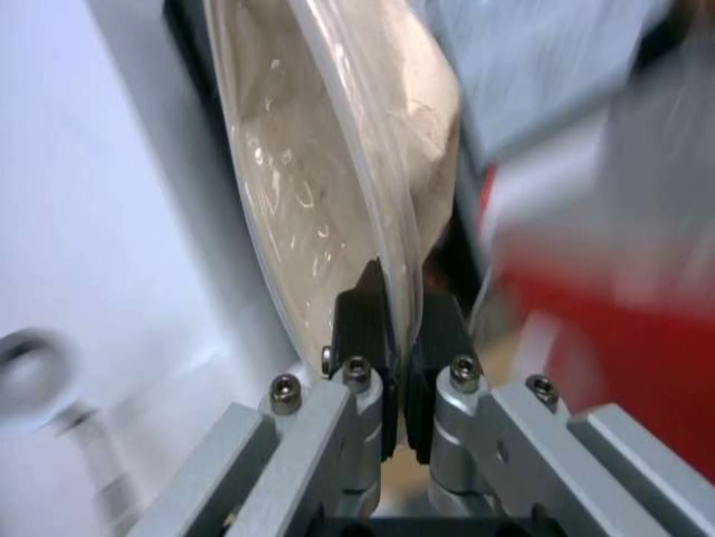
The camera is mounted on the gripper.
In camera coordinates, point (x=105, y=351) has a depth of 32.7 in.
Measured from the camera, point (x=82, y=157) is 29.4 in away.
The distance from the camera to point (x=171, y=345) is 31.9 in.
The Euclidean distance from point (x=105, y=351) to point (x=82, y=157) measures 12.9 in.
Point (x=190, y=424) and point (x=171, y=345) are 5.5 in apart.
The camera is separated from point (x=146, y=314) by 31.6 in.
